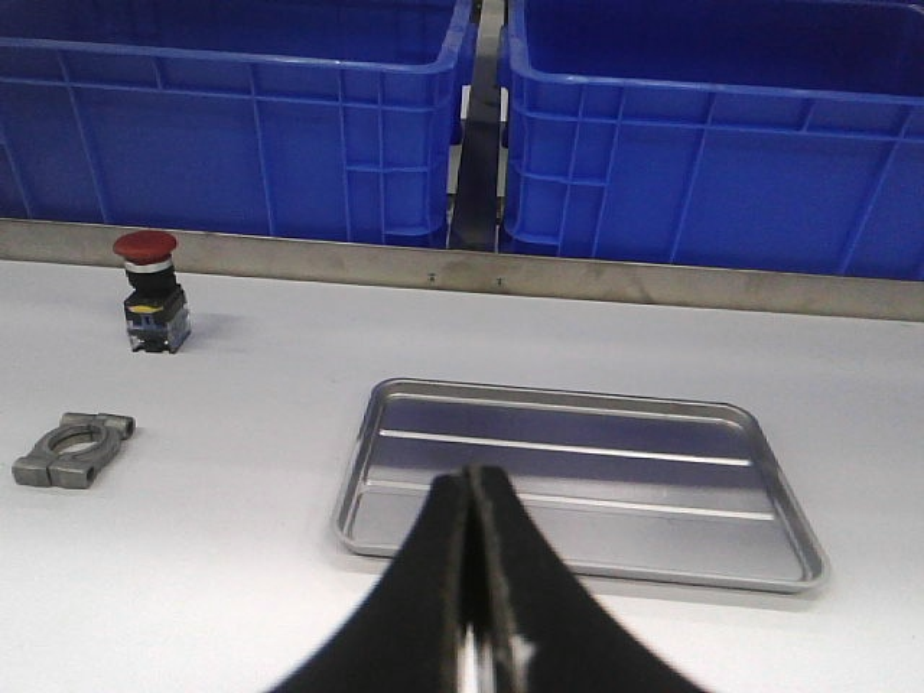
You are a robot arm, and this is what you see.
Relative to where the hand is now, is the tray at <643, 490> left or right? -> right
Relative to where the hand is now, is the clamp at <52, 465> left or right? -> left
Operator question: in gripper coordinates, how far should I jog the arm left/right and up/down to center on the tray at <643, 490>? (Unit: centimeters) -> right 9.6 / down 14.1
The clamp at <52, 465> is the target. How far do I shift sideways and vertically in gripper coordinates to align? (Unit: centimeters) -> left 20.4 / down 11.7
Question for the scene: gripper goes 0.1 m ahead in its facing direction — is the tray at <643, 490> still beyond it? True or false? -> True.
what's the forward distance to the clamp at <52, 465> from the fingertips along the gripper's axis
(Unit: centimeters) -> 21.4
